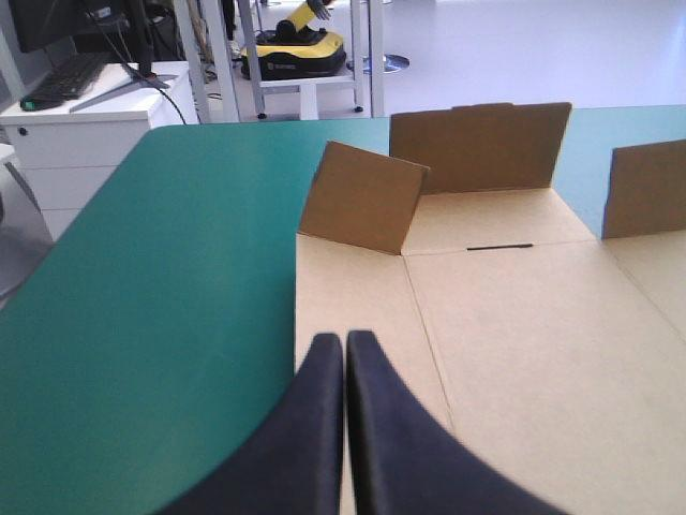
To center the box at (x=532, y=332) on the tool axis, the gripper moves 131 mm to the right and 119 mm down.
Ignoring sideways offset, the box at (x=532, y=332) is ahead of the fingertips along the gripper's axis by 209 mm.
